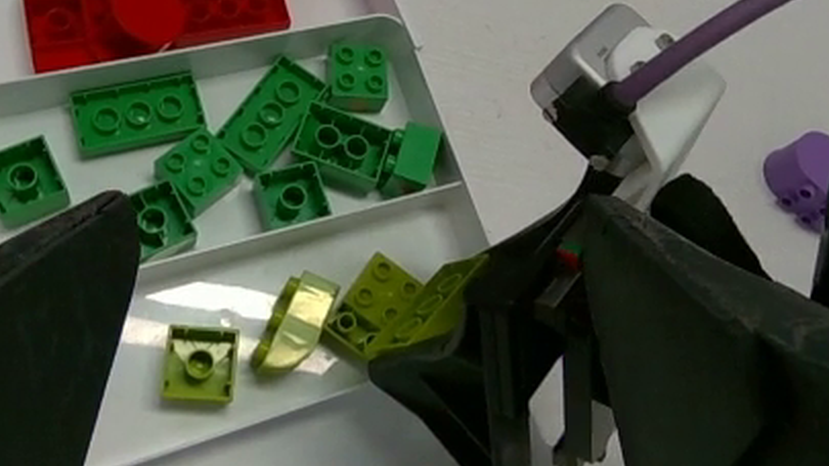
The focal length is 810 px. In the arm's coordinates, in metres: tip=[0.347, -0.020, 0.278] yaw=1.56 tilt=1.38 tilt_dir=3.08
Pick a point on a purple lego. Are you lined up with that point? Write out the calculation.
Purple lego: at (799, 170)
Where the gripper would land if lowered vertically: (226, 406)
Error right in the picture ≈ 0.326 m
Error up in the picture ≈ 0.148 m
Picture right, in the arm's axes = (cos(yaw), sin(yaw)) = (cos(1.56), sin(1.56)) = (0.011, 1.000)
Picture up, in the arm's axes = (-sin(yaw), cos(yaw)) = (-1.000, 0.011)
Move = error right × picture right + error up × picture up = 0.326 × (0.011, 1.000) + 0.148 × (-1.000, 0.011) = (-0.144, 0.328) m
Target = tip + move = (0.347, -0.020) + (-0.144, 0.328) = (0.203, 0.308) m
Length of the move = √((-0.144)² + 0.328²) = 0.358 m
Lined up (within 0.02 m)? 0.358 ≥ 0.02, so no
